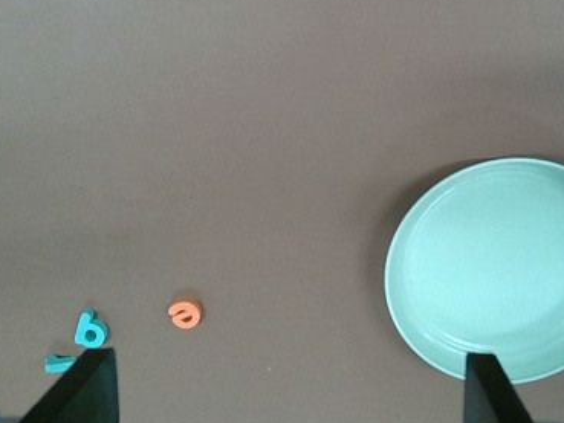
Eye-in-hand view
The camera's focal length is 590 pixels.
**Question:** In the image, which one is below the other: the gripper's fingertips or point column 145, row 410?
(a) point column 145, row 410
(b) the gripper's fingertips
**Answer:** a

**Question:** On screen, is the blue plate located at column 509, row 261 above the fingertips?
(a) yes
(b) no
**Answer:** a

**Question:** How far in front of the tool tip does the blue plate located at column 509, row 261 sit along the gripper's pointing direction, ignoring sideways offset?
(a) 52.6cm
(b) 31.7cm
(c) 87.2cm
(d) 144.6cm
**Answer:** b

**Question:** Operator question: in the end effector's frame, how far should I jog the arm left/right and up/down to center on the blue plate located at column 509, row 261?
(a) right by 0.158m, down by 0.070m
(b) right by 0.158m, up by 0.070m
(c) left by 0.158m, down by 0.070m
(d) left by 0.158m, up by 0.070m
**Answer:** a

